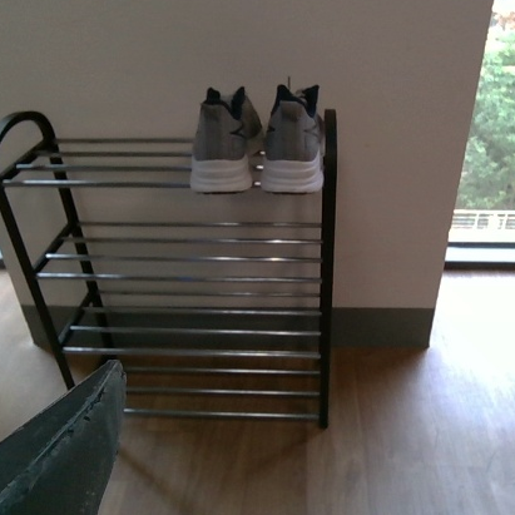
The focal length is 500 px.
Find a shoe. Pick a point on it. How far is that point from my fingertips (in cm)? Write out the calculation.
Where the fingertips would meet: at (331, 380), depth ≈ 10.0 cm
Shoe: at (293, 143), depth ≈ 65.4 cm
Ahead = object depth - fingertip depth = 65.4 - 10.0 = 55.4 cm
Right of the fingertips ≈ -0.6 cm
Down from the fingertips ≈ -18.5 cm
Straight-line distance = √(ahead² + right² + down²) = √(55.4² + (-0.6)² + (-18.5)²) = 58.4 cm
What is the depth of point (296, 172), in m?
0.663
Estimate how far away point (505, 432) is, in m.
0.941
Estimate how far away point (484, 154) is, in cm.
136.6
